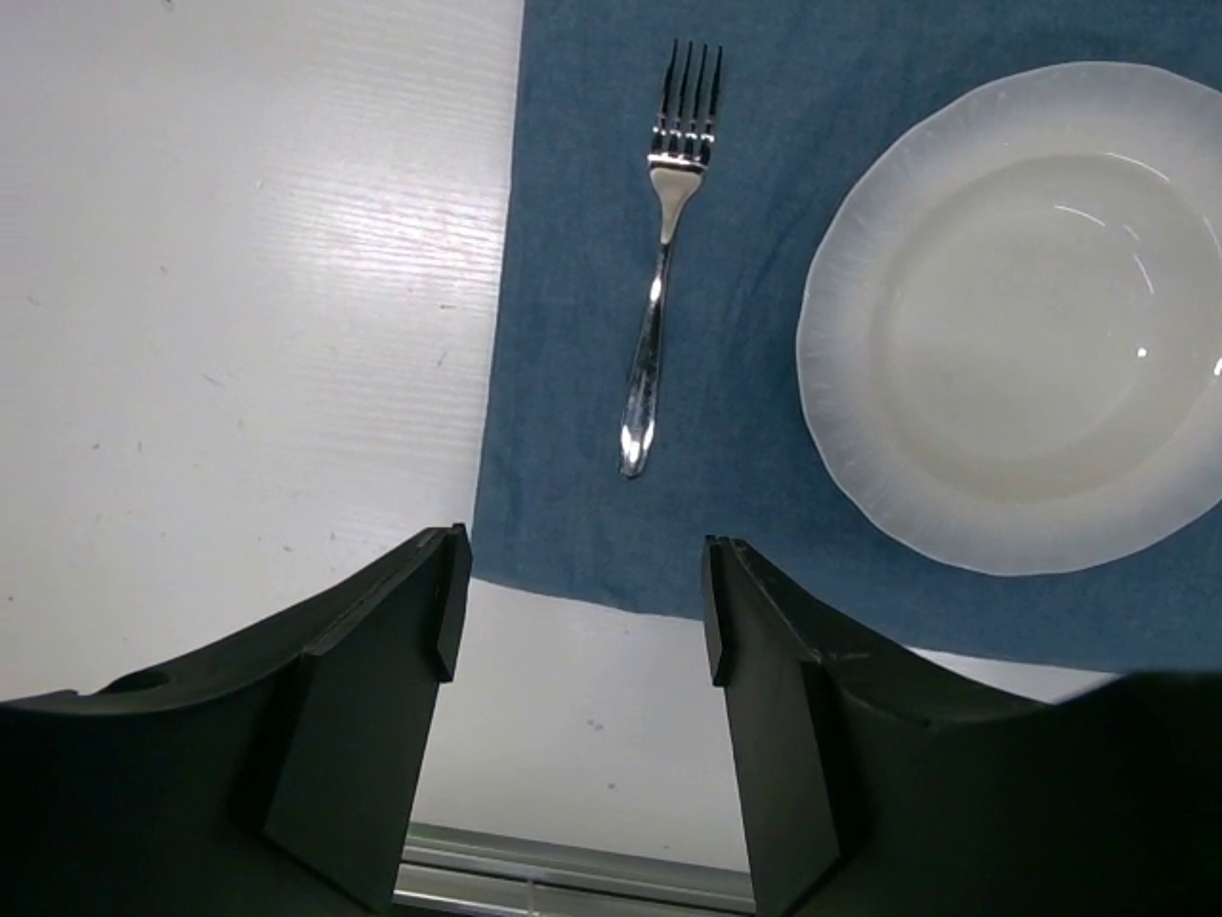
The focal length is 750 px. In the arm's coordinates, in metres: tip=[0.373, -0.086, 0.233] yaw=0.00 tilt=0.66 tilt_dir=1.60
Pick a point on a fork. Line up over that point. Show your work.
Fork: pixel (659, 287)
Where the gripper would land: (612, 401)
Gap right in the picture ≈ 0.022 m
Gap up in the picture ≈ 0.053 m
Picture right, in the arm's axes = (cos(yaw), sin(yaw)) = (cos(0.00), sin(0.00)) = (1.000, 0.000)
Picture up, in the arm's axes = (-sin(yaw), cos(yaw)) = (0.000, 1.000)
Move = gap right × picture right + gap up × picture up = 0.022 × (1.000, 0.000) + 0.053 × (0.000, 1.000) = (0.022, 0.053) m
Target = tip + move = (0.373, -0.086) + (0.022, 0.053) = (0.395, -0.033) m
Length of the move = √(0.022² + 0.053²) = 0.057 m
Lined up already (within 0.02 m)? 0.057 ≥ 0.02, so no
